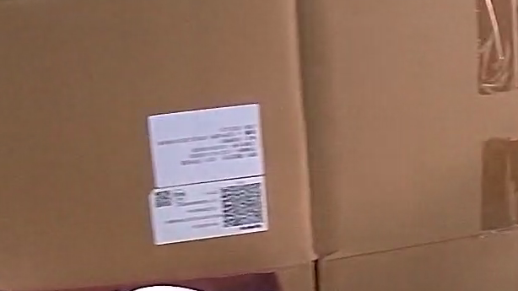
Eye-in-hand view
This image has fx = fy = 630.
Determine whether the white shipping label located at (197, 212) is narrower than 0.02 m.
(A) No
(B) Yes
A

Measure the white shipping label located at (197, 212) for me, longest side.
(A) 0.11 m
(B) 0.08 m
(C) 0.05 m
B

